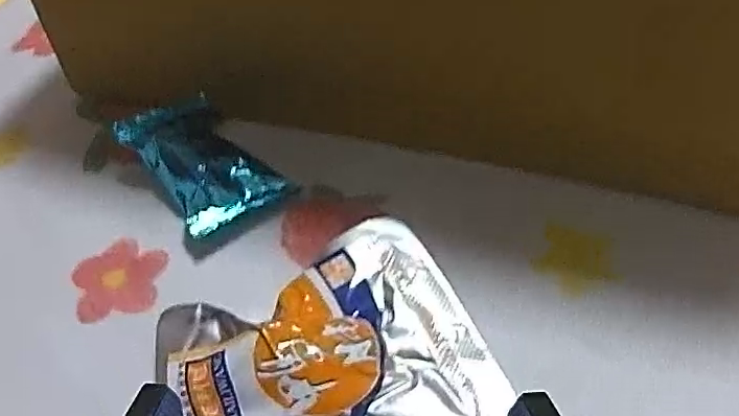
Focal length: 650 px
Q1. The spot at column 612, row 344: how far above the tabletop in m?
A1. The spot at column 612, row 344 is 0.000 m above the tabletop.

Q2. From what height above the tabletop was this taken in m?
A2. The lens's height over the tabletop is 0.142 m.

